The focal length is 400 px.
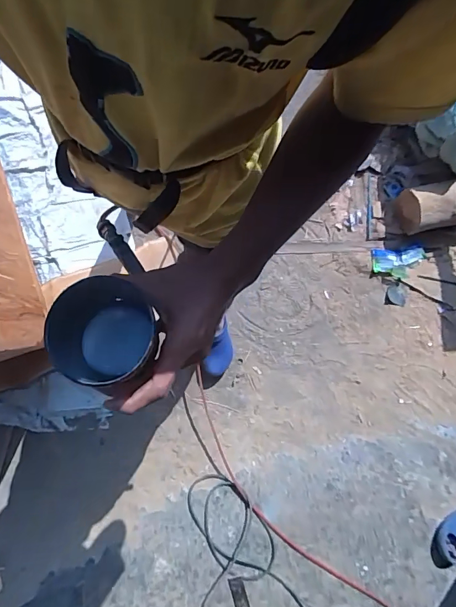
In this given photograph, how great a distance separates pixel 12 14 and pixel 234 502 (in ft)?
4.275

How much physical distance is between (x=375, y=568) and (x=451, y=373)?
639 mm

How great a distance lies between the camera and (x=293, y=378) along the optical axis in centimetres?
139.0

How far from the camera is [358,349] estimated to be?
141.3 centimetres

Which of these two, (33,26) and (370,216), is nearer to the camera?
(33,26)

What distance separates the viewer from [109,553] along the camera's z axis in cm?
122.0

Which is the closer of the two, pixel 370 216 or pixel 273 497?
pixel 273 497

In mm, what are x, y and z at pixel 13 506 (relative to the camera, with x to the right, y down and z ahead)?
(-700, 657, 1256)

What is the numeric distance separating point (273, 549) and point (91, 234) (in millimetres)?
1154

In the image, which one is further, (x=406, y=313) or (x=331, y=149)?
(x=406, y=313)

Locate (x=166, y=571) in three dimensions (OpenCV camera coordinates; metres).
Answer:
(-0.191, 0.800, 1.211)

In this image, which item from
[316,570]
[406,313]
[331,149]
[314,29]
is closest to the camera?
[314,29]

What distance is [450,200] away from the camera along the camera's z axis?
135.1 cm

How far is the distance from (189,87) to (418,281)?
135.5 centimetres

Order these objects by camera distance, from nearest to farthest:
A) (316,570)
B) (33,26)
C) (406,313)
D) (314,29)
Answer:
(314,29) → (33,26) → (316,570) → (406,313)

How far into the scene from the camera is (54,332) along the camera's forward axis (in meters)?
0.297

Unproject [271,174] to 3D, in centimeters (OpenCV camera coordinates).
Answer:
(4.3, -13.5, 42.0)

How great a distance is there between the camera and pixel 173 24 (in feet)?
0.735

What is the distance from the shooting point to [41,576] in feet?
3.907

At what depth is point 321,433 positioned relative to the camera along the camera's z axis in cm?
134.3

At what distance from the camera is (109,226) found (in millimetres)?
501

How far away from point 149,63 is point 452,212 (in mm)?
1383

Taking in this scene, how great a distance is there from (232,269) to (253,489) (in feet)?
3.530
